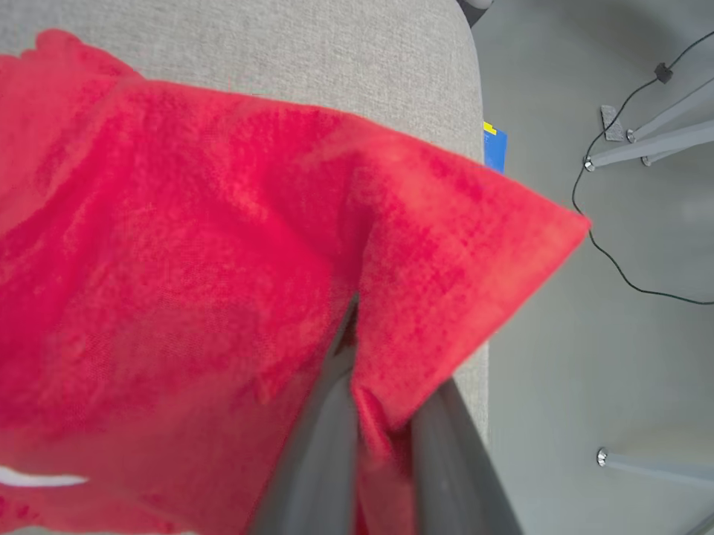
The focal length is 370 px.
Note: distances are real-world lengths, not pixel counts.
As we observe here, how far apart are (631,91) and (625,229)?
0.548 meters

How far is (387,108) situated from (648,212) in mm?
1339

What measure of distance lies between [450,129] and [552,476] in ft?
3.032

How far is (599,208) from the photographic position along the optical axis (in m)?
1.100

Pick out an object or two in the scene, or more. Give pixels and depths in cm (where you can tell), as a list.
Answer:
- red jersey [156,261]
- loose black cable [642,290]
- smooth pale floor [639,371]: 107.3 cm

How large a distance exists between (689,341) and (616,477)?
54.6cm

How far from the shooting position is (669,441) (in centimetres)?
107.9

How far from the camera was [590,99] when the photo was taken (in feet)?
3.925

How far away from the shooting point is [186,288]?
14.2 centimetres

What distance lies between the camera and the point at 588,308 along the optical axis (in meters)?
1.018

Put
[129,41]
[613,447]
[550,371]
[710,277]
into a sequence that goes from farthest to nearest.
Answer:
[710,277] → [613,447] → [550,371] → [129,41]

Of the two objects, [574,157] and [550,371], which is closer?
[550,371]

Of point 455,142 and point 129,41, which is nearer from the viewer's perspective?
point 129,41

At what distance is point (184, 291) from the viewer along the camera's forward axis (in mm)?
142

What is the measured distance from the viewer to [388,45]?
246 mm

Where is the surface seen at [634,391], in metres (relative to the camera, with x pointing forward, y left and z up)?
(1.053, -0.831, -0.375)

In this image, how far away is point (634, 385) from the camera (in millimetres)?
1057

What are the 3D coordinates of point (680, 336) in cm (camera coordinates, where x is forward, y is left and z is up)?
(115.6, -107.9, -23.0)
